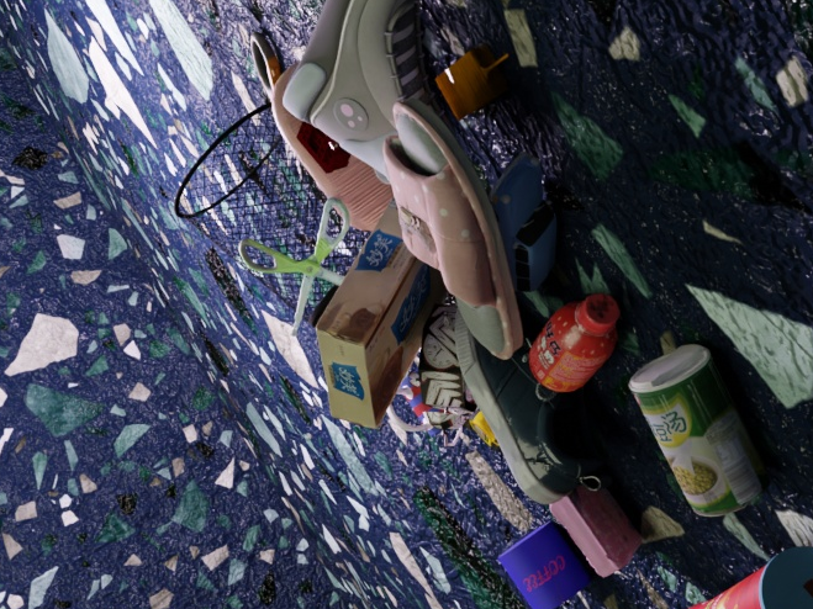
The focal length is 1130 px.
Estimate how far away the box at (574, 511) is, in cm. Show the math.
Edges: (481, 411), (617, 572)
True span parallel to the image plane ≈ 22.3 cm
Span in the image = √((617 - 481)² + (572 - 411)²) = 211 px
Depth = focal length · true span / span in the image = 1130 · 22.3 / 211 = 119.4 cm
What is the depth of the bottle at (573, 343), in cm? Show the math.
Edges: (612, 297), (541, 386)
True span parallel to the image plane ≈ 10.0 cm
Span in the image = √((612 - 541)² + (386 - 297)²) = 114 px
Depth = focal length · true span / span in the image = 1130 · 10.0 / 114 = 99.1 cm
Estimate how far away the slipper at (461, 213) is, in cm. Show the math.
Edges: (395, 102), (510, 358)
True span parallel to the image plane ≈ 23.9 cm
Span in the image = √((510 - 395)² + (358 - 102)²) = 281 px
Depth = focal length · true span / span in the image = 1130 · 23.9 / 281 = 96.1 cm
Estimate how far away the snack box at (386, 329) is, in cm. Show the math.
Edges: (393, 205), (370, 428)
True span parallel to the image plane ≈ 22.9 cm
Span in the image = √((393 - 370)² + (428 - 205)²) = 224 px
Depth = focal length · true span / span in the image = 1130 · 22.9 / 224 = 115.5 cm
